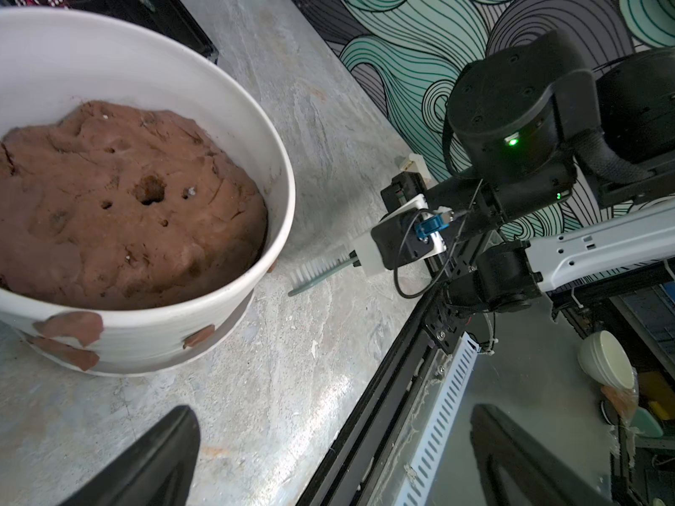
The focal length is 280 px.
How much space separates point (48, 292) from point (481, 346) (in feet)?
1.79

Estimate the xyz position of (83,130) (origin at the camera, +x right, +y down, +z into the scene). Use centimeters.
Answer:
(-19.0, -8.6, 21.2)

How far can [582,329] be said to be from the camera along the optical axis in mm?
708

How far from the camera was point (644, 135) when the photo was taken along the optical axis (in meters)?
0.18

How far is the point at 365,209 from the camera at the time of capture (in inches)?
20.02

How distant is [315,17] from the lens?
2.361 feet

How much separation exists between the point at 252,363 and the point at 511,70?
328 mm

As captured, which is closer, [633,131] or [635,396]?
[633,131]

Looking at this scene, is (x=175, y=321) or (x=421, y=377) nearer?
(x=175, y=321)

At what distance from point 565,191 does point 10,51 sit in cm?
37.9

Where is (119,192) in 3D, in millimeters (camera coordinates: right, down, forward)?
(-159, -41, 206)

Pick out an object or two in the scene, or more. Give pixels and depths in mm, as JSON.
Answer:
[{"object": "brown mound", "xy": [110, 211], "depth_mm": 197}]

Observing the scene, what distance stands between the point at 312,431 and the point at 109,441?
7.38 inches

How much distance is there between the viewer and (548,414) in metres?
0.51

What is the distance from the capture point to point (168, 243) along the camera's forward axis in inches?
8.09

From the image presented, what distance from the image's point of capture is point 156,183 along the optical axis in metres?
0.23

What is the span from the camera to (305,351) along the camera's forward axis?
13.76 inches

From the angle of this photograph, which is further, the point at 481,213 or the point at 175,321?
the point at 481,213
